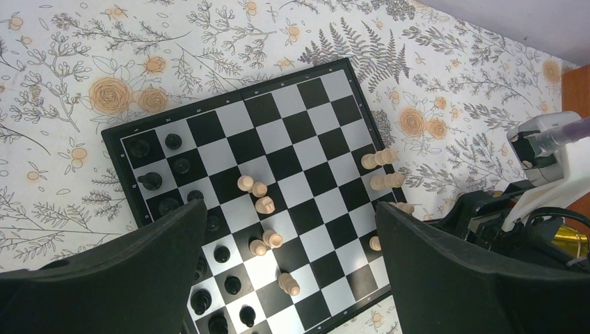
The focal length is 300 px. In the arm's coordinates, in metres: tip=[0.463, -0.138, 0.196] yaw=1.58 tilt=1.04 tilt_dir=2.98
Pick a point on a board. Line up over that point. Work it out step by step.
Board: pixel (306, 125)
Spot straight below the gripper: (247, 210)
Offset right in the image ≈ 0.063 m
Offset up in the image ≈ 0.096 m
Image right, in the arm's axes = (cos(yaw), sin(yaw)) = (cos(1.58), sin(1.58)) = (-0.009, 1.000)
Image up, in the arm's axes = (-sin(yaw), cos(yaw)) = (-1.000, -0.009)
Move = offset right × image right + offset up × image up = 0.063 × (-0.009, 1.000) + 0.096 × (-1.000, -0.009) = (-0.097, 0.062) m
Goal = tip + move = (0.463, -0.138) + (-0.097, 0.062) = (0.366, -0.076) m
Distance to move = √((-0.097)² + 0.062²) = 0.115 m
Lined up before the move (within 0.02 m)? 0.115 ≥ 0.02, so no
